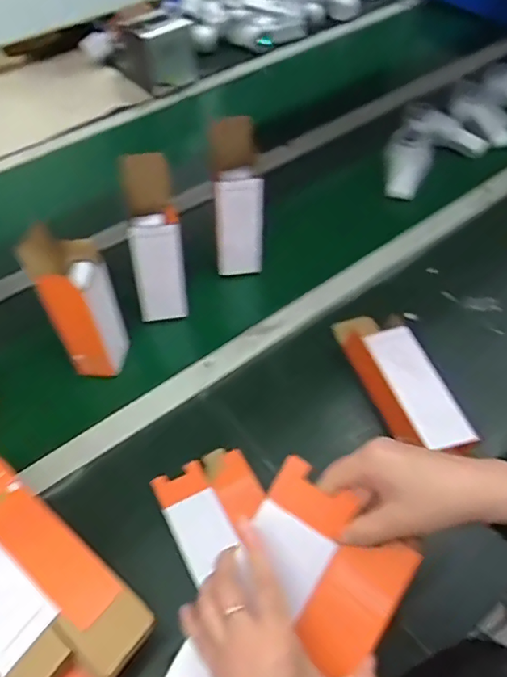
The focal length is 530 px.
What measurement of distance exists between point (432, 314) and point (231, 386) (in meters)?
0.338

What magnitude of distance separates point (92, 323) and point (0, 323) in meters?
0.299

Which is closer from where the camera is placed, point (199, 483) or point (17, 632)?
point (17, 632)

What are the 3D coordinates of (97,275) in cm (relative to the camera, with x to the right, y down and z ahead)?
(-19.8, -8.1, 65.0)

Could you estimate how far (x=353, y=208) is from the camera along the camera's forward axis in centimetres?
104.2

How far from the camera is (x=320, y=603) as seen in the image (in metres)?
0.410

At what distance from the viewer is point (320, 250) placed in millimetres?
1086

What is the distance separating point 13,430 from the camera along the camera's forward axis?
0.935 metres

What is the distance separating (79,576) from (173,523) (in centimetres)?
14.2

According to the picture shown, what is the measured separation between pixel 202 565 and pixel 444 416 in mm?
338

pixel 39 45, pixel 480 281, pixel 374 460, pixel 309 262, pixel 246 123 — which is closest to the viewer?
pixel 374 460

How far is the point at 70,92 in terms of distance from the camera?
129.3 centimetres

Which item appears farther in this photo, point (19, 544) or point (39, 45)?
point (39, 45)

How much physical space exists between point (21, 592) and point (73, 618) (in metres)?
0.056

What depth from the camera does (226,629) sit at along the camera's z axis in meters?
0.377

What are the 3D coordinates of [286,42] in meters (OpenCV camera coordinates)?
(0.090, -0.818, 1.402)

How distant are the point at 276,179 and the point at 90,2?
1.173 meters

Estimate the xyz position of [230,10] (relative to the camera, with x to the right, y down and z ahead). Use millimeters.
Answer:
(-67, -962, 1470)

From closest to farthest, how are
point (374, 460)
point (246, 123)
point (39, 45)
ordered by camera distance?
point (374, 460)
point (246, 123)
point (39, 45)

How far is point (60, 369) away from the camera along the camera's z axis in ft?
2.976

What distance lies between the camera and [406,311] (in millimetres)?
843

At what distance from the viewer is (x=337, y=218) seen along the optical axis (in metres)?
1.061

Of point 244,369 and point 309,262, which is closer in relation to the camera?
point 244,369
